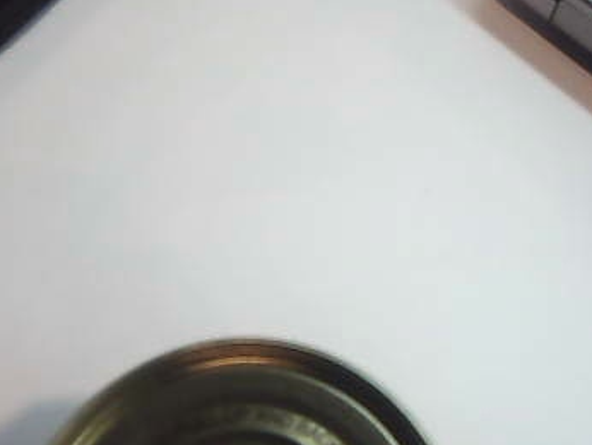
Depth estimate for the point at column 286, row 148, please.
=> 210 millimeters
What is the direct line distance between the point at column 512, row 137 and the point at column 339, row 303?
=> 71 millimeters
How far back from the lens is the point at column 312, row 259?
=> 194 millimeters
Give me the depth of the point at column 339, row 303.
=> 188 millimeters
What's the range from the camera to the point at column 512, row 137?
=> 215 millimeters
depth from camera for the point at column 279, row 192
=> 203 millimeters
